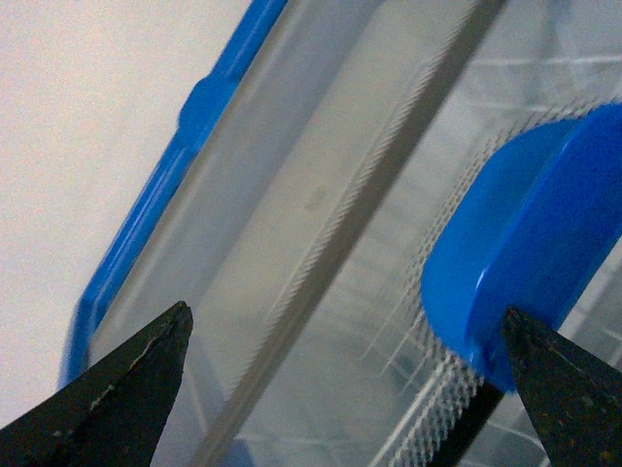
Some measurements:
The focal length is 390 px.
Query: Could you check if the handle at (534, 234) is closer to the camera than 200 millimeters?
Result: Yes.
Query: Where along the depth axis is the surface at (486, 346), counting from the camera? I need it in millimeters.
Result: Roughly 97 millimeters from the viewpoint.
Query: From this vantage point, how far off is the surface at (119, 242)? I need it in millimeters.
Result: Depth: 352 millimeters.
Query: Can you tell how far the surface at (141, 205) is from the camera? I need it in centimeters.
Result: Its depth is about 34.5 centimeters.
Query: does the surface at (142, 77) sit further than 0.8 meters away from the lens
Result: No.
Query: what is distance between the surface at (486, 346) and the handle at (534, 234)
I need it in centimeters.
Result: Best guess: 3.0 centimeters.
